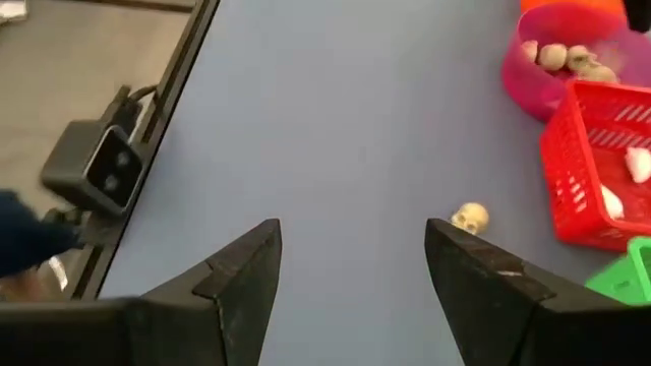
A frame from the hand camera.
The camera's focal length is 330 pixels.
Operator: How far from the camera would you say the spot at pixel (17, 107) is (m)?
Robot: About 1.302 metres.
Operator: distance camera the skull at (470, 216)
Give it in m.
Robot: The depth is 0.218 metres.
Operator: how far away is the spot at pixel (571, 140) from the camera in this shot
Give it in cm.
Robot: 21.9 centimetres, roughly.
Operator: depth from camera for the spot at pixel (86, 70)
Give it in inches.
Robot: 55.3 inches, roughly.
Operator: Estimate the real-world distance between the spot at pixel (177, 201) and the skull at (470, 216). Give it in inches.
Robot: Somewhere around 8.0 inches.
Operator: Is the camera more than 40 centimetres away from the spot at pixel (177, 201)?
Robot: No
